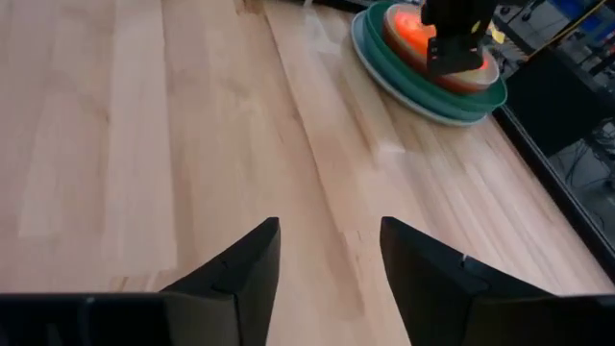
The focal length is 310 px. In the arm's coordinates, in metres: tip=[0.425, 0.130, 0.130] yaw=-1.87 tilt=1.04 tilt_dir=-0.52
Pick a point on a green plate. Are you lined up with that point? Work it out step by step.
Green plate: at (443, 101)
Where the gripper would land, going straight down: (249, 316)
Error right in the picture ≈ 0.223 m
Error up in the picture ≈ 0.277 m
Picture right, in the arm's axes = (cos(yaw), sin(yaw)) = (cos(-1.87), sin(-1.87)) = (-0.295, -0.956)
Picture up, in the arm's axes = (-sin(yaw), cos(yaw)) = (0.956, -0.295)
Move = error right * picture right + error up * picture up = 0.223 * (-0.295, -0.956) + 0.277 * (0.956, -0.295) = (0.199, -0.295) m
Goal = tip + move = (0.425, 0.130) + (0.199, -0.295) = (0.624, -0.165) m
Length of the move = sqrt(0.199^2 + (-0.295)^2) = 0.356 m
Lined up (within 0.02 m)? 0.356 >= 0.02, so no
